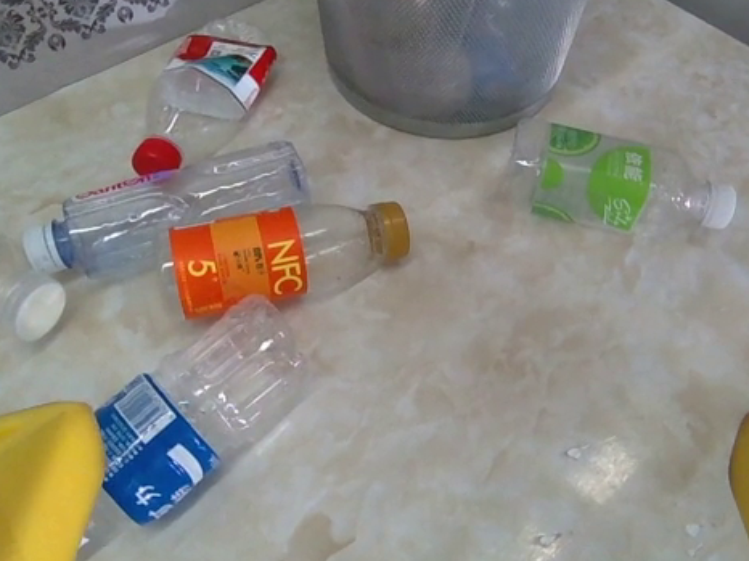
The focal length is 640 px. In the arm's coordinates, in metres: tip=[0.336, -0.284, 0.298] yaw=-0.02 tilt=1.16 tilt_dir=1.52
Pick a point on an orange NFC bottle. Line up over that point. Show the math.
Orange NFC bottle: at (288, 253)
Going straight down, the gripper lands: below the picture
Error right in the picture ≈ -0.061 m
Error up in the picture ≈ 0.192 m
Picture right, in the arm's axes = (cos(yaw), sin(yaw)) = (cos(-0.02), sin(-0.02)) = (1.000, -0.020)
Picture up, in the arm's axes = (-sin(yaw), cos(yaw)) = (0.020, 1.000)
Move = error right × picture right + error up × picture up = -0.061 × (1.000, -0.020) + 0.192 × (0.020, 1.000) = (-0.057, 0.193) m
New position = tip + move = (0.336, -0.284) + (-0.057, 0.193) = (0.279, -0.091) m
Distance to move = √((-0.057)² + 0.193²) = 0.201 m
Already lined up (within 0.02 m)? 0.201 ≥ 0.02, so no
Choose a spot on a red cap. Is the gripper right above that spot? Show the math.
Red cap: at (156, 155)
Going straight down, the gripper lands: below the picture
Error right in the picture ≈ -0.167 m
Error up in the picture ≈ 0.281 m
Picture right, in the arm's axes = (cos(yaw), sin(yaw)) = (cos(-0.02), sin(-0.02)) = (1.000, -0.020)
Picture up, in the arm's axes = (-sin(yaw), cos(yaw)) = (0.020, 1.000)
Move = error right × picture right + error up × picture up = -0.167 × (1.000, -0.020) + 0.281 × (0.020, 1.000) = (-0.161, 0.284) m
New position = tip + move = (0.336, -0.284) + (-0.161, 0.284) = (0.175, 0.000) m
Distance to move = √((-0.161)² + 0.284²) = 0.326 m
Lined up (within 0.02 m)? 0.326 ≥ 0.02, so no
